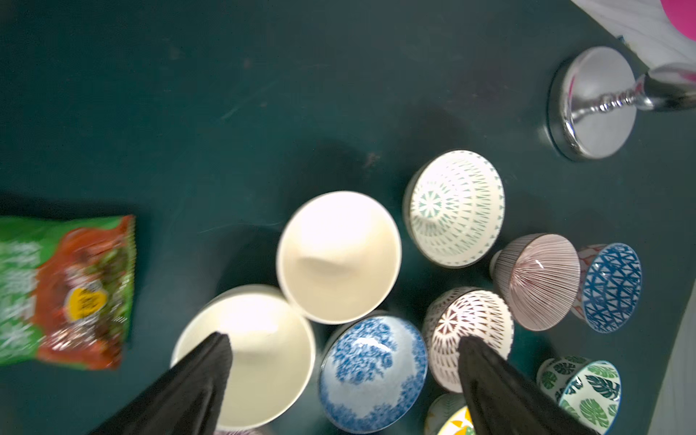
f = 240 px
From the current fingertip position, the blue floral bowl near (375, 360) is reached by moving 3.6 cm right, 18.1 cm down and 11.6 cm forward.
